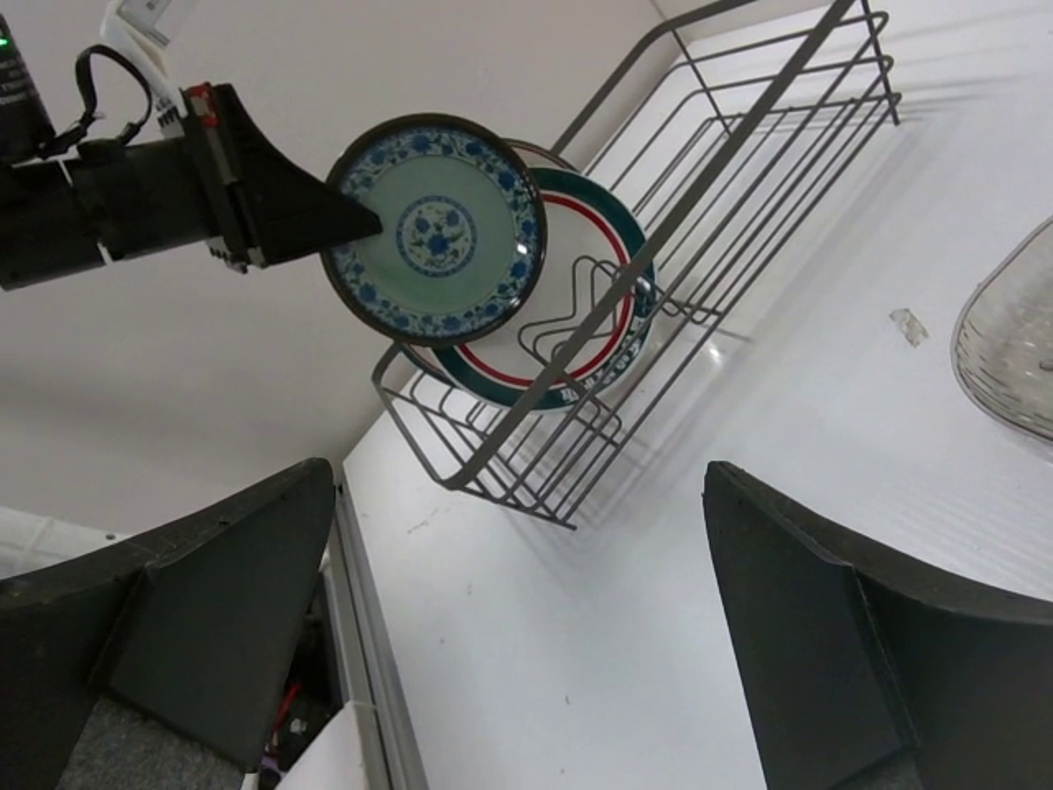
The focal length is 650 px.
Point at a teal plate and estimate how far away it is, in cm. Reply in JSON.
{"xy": [451, 267], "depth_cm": 43.8}
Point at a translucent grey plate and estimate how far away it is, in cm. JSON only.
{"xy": [1004, 336], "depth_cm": 30.1}
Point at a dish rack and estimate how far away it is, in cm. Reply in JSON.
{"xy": [732, 144], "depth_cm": 37.1}
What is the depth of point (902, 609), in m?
0.067
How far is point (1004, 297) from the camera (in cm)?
31.3
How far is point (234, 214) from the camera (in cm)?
35.3
